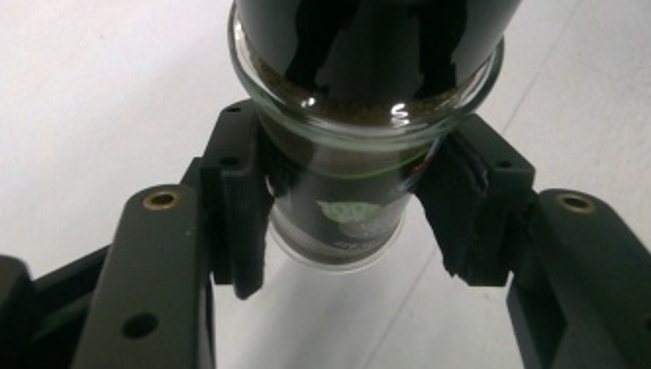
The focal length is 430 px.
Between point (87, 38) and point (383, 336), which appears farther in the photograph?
point (87, 38)

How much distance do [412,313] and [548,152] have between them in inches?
4.19

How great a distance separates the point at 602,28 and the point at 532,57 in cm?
5.9

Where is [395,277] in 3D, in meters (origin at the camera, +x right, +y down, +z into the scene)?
(0.027, 0.037, 0.169)

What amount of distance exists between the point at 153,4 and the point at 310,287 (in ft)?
0.58

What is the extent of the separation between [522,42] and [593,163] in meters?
0.08

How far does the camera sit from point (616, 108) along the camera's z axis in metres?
0.22

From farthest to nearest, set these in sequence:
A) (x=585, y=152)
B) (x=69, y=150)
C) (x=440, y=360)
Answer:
(x=585, y=152)
(x=69, y=150)
(x=440, y=360)

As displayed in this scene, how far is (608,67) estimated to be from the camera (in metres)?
0.24

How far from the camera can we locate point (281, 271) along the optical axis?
0.17 meters

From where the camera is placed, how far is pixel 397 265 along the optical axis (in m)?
0.17

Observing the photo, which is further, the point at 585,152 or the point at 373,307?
the point at 585,152

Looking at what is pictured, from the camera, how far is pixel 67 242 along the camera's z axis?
0.537 ft

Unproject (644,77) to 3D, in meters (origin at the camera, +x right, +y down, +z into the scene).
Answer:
(0.176, -0.059, 0.236)

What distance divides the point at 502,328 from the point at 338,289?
64 mm

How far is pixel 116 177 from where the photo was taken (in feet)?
0.59

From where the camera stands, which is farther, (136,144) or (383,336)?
(136,144)

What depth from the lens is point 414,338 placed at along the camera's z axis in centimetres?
15.9

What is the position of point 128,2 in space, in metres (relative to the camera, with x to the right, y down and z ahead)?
(-0.108, -0.100, 0.228)

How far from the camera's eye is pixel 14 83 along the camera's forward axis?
0.20 metres

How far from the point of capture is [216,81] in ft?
0.68

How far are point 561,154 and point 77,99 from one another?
0.760 feet

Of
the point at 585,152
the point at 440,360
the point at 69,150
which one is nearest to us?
the point at 440,360
